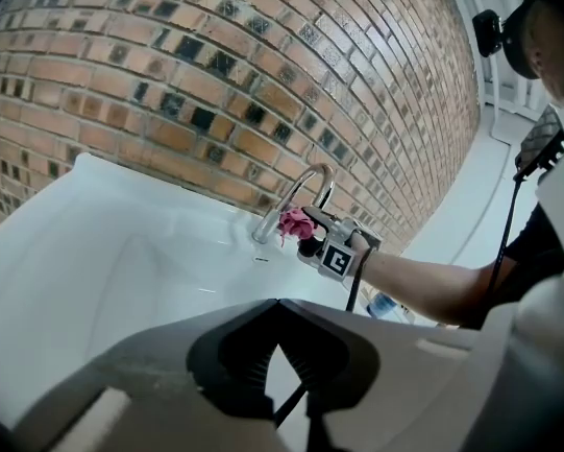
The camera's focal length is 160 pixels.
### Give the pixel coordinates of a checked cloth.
I'd need a view that shows the checked cloth, and this one doesn't.

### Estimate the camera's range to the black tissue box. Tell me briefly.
There isn't a black tissue box in this view.

### Give a pixel on the cloth, and its distance along the optical axis in cm.
(295, 223), 35.3 centimeters

### Locate the faucet with one point.
(267, 227)

### Identify the one closer to the camera: the surface at (343, 200) or the surface at (128, 169). Answer in a sentence.
When the surface at (343, 200) and the surface at (128, 169) are compared by distance to the camera, the closer is the surface at (128, 169).

